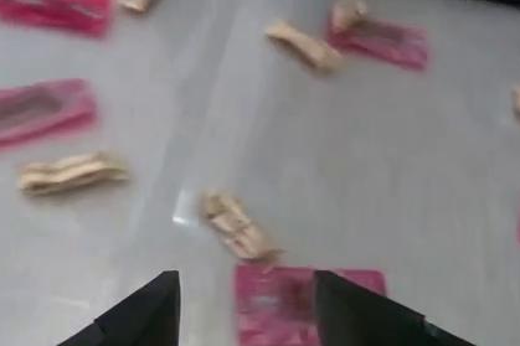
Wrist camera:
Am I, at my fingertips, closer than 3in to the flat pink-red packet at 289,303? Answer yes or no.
No
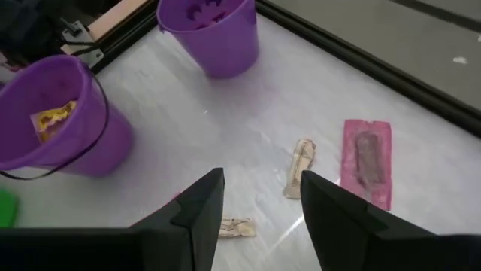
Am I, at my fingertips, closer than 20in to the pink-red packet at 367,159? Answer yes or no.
Yes
